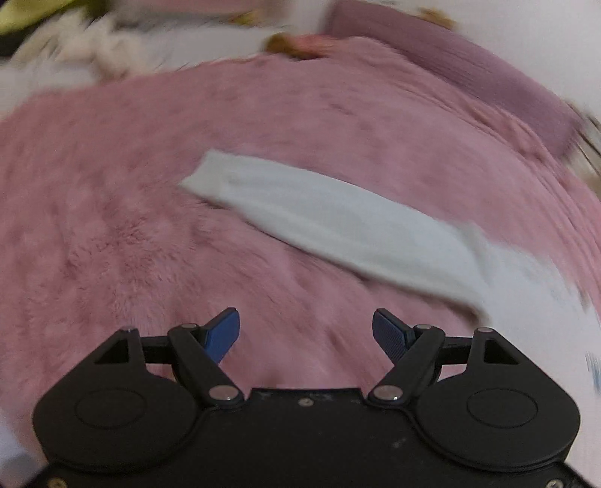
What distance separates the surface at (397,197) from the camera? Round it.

18 inches

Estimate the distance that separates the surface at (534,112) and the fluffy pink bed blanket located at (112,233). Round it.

80 inches

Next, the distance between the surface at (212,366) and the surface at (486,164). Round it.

36 inches

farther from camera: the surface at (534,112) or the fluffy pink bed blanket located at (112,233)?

the surface at (534,112)

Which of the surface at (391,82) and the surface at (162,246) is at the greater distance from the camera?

the surface at (391,82)

